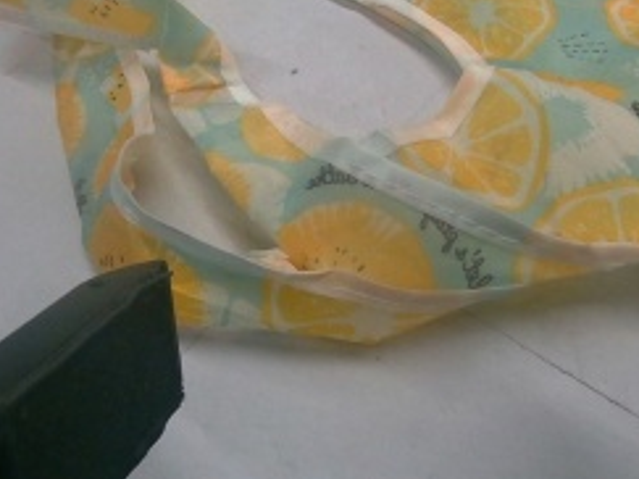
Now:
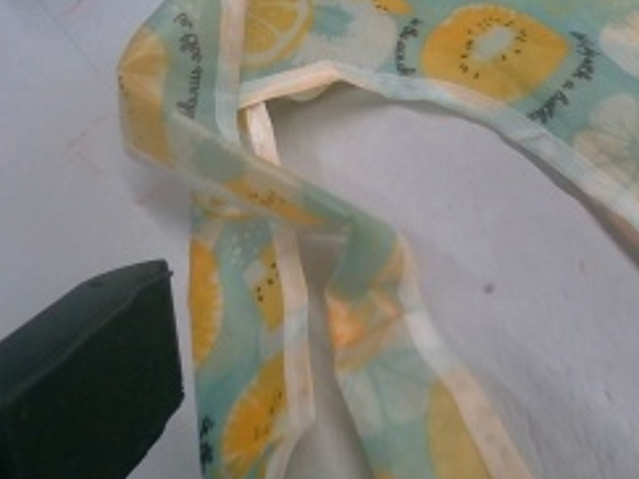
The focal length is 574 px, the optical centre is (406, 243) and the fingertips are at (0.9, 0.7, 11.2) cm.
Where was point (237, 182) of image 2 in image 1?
[78, 0]
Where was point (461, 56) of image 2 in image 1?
out of view
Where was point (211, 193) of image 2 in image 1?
[63, 31]
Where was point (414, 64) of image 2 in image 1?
out of view
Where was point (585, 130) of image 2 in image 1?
out of view
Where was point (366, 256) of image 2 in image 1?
[184, 29]
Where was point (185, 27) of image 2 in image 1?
out of view
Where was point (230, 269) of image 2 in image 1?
[88, 89]
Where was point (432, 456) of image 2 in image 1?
[244, 137]
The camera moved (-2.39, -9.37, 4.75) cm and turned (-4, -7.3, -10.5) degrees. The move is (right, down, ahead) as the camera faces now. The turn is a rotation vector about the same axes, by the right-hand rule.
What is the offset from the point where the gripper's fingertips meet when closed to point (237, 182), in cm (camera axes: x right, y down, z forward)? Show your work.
Match in image 1: (78, 0)
Lens distortion: small
With the camera's turn undone = (78, 0) rotated by (4, 7.3, 10.5) degrees = (210, -82)
Shift in y = -82 - 182 = -264 px
Pixels from centre = -82 - 243 = -325 px
Depth = (focal length * move down - pixels from centre * move ahead) / shift = (574 * (-9.37) - (-325) * 4.75) / (-264) = (-5378.38 - (-1543.75)) / (-264) = -3834.63 / (-264) = 14.5 cm
Right of the camera = (x - centre x) * depth / focal length = (237 - 406) * 14.5 / 574 = -4.3 cm
Down from the camera = (y - centre y) * depth / focal length = (182 - 243) * 14.5 / 574 = -1.5 cm
From the fingertips = (right, down, depth) - fingertips = (-4.3, -1.5, 14.5) - (0.9, 0.7, 11.2) = (-5.2, -2.2, 3.3) cm
Between the fingers? no
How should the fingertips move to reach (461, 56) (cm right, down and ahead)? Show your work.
Match in image 1: out of view, so can't triangulate
Depth ~ 19.3 cm
Right of the camera = (x - centre x) * depth / focal length = (461 - 406) * 19.3 / 574 = 1.8 cm
Down from the camera = (y - centre y) * depth / focal length = (56 - 243) * 19.3 / 574 = -6.3 cm
From the fingertips = (right, down, depth) - fingertips = (1.8, -6.3, 19.3) - (0.9, 0.7, 11.2) = (0.9, -7.0, 8.1) cm
Between the fingers? no
